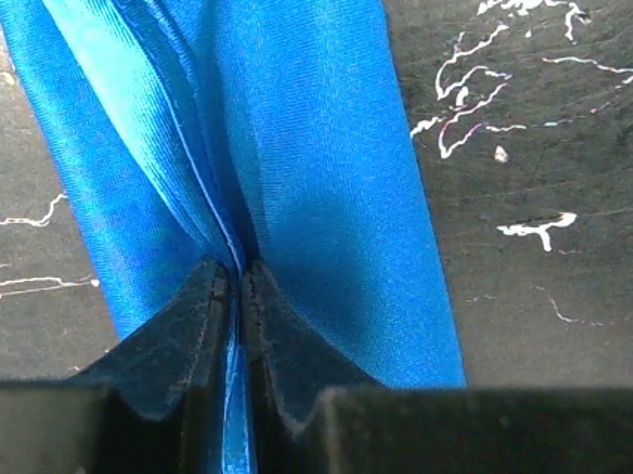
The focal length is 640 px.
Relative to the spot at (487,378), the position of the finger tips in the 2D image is higher.
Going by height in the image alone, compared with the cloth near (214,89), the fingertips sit lower.
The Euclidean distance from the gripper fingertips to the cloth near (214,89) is 42 millimetres.
